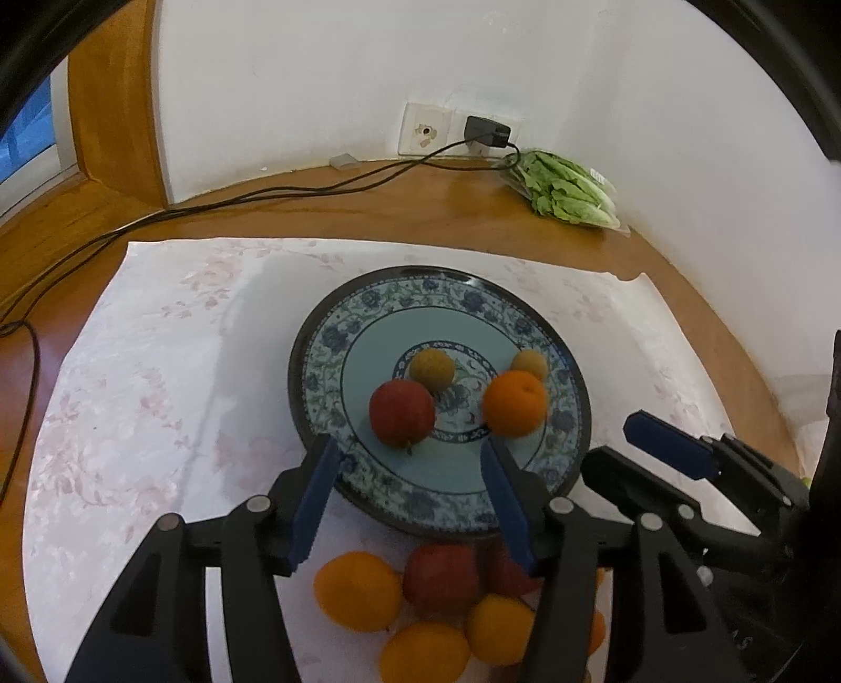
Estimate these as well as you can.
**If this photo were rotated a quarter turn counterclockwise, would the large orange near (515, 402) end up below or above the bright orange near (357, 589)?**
above

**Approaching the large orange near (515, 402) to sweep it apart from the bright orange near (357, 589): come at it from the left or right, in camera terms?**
left

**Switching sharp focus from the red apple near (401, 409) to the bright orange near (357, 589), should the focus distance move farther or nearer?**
nearer

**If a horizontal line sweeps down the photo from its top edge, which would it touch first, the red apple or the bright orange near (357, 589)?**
the red apple

